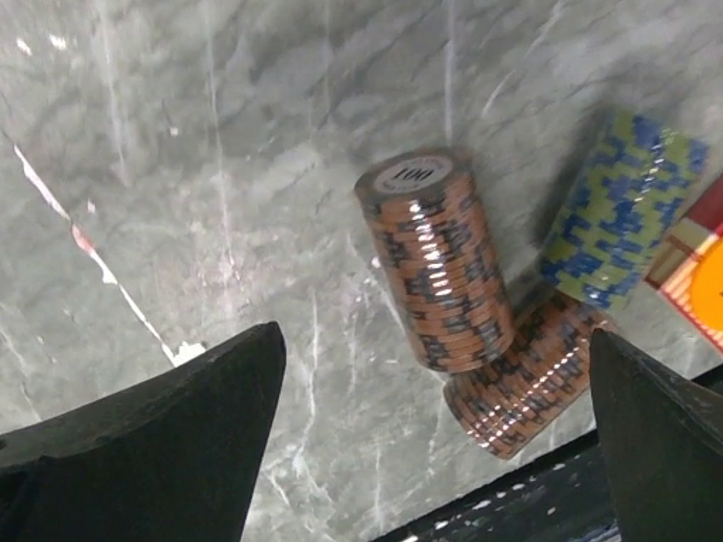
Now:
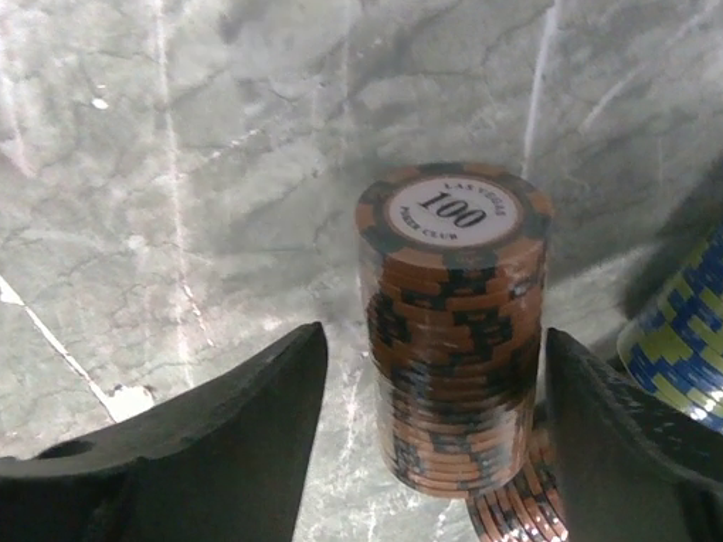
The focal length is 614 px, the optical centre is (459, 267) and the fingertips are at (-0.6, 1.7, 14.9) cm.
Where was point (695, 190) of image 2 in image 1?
[565, 151]
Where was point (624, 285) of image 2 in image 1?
[532, 226]
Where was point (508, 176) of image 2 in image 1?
[440, 149]
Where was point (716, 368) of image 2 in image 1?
[593, 255]
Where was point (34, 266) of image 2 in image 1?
[127, 251]
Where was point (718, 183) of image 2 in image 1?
[578, 144]
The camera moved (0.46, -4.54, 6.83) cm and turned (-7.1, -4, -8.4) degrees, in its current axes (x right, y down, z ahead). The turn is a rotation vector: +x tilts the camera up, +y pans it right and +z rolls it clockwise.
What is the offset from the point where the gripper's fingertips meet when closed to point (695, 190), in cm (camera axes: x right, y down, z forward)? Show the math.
Same point in image 1: (565, 151)
Lens distortion: small
With the camera's turn undone = (565, 151) rotated by (7.1, 4, 8.4) degrees = (636, 89)
Disparity in y = 89 − 190 = -101 px
Pixels from centre = 89 − 267 = -178 px
Depth = (focal length × move down − pixels from centre × move ahead) ÷ disparity = (614 × (-4.54) − (-178) × 6.83) ÷ (-101) = (-2787.56 − (-1215.74)) ÷ (-101) = -1571.82 ÷ (-101) = 15.6 cm
Right of the camera = (x − centre x) × depth ÷ focal length = (695 − 459) × 15.6 ÷ 614 = 6.0 cm
Down from the camera = (y − centre y) × depth ÷ focal length = (190 − 267) × 15.6 ÷ 614 = -2.0 cm
From the fingertips = (right, down, depth) − fingertips = (6.0, -2.0, 15.6) − (-0.6, 1.7, 14.9) = (6.6, -3.7, 0.7) cm
Is that point where the fingertips would close? no
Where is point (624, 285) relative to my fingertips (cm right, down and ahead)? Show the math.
Same point in image 1: (532, 226)
Lens distortion: small
With the camera's turn undone = (532, 226) rotated by (7.1, 4, 8.4) degrees = (588, 163)
Disparity in y = 163 − 285 = -122 px
Pixels from centre = 163 − 267 = -104 px
Depth = (focal length × move down − pixels from centre × move ahead) ÷ disparity = (614 × (-4.54) − (-104) × 6.83) ÷ (-122) = (-2787.56 − (-710.32)) ÷ (-122) = -2077.24 ÷ (-122) = 17.0 cm
Right of the camera = (x − centre x) × depth ÷ focal length = (624 − 459) × 17.0 ÷ 614 = 4.6 cm
Down from the camera = (y − centre y) × depth ÷ focal length = (285 − 267) × 17.0 ÷ 614 = 0.5 cm
From the fingertips = (right, down, depth) − fingertips = (4.6, 0.5, 17.0) − (-0.6, 1.7, 14.9) = (5.2, -1.2, 2.1) cm
Is that point where the fingertips would close? no
